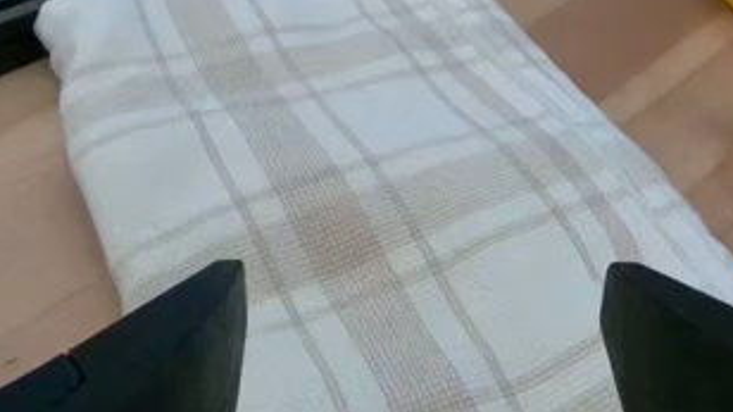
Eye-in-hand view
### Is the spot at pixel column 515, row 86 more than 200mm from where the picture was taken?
Yes.

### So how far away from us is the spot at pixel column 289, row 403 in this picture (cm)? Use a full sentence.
The spot at pixel column 289, row 403 sits 18.6cm from the camera.

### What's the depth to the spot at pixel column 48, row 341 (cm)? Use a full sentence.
The z-distance from the camera to the spot at pixel column 48, row 341 is 20.6cm.

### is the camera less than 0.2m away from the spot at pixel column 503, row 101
No.

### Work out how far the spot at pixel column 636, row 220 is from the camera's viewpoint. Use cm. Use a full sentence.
Relative to the camera, the spot at pixel column 636, row 220 sits at a depth of 22.8cm.

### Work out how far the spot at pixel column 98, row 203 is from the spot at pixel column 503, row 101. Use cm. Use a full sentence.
Measured point to point, the spot at pixel column 98, row 203 and the spot at pixel column 503, row 101 are 13.3cm apart.

